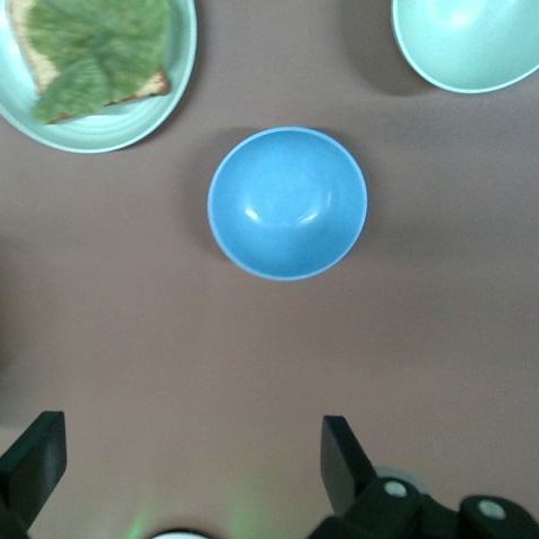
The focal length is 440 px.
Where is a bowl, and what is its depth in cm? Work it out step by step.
Pixel: (289, 193)
Edge pixels: (208, 203), (366, 203)
Apparent size = 366 - 208 = 158 px
Real size ~ 13.6 cm
Depth = focal length * real size / apparent size = 440 * 13.6 / 158 = 37.9 cm
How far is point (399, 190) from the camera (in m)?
0.42
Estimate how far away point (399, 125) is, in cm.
39.5
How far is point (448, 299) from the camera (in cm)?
46.0
